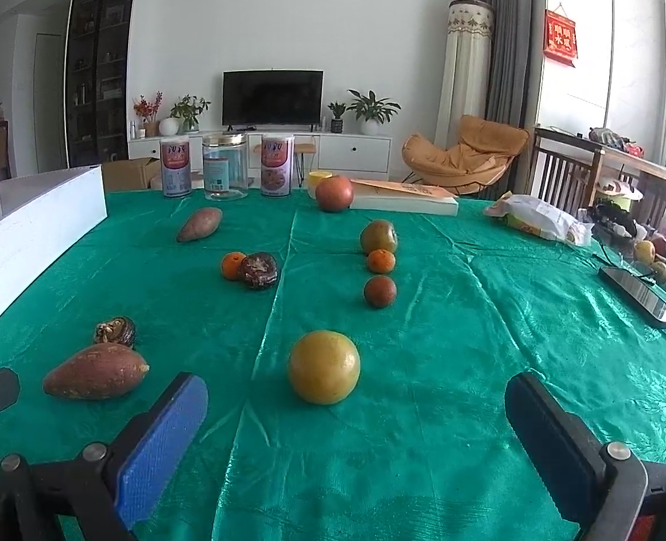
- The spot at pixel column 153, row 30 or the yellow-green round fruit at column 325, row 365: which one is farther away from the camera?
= spot at pixel column 153, row 30
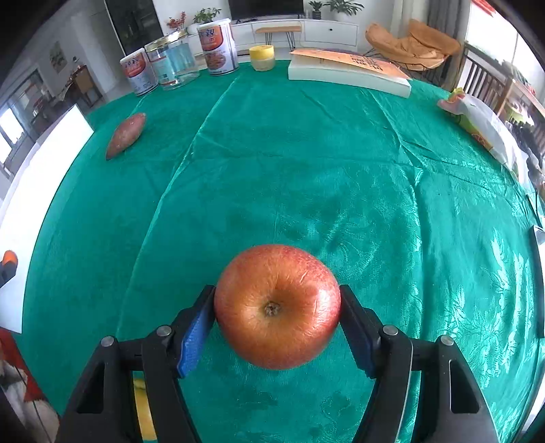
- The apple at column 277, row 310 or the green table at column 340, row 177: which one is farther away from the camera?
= green table
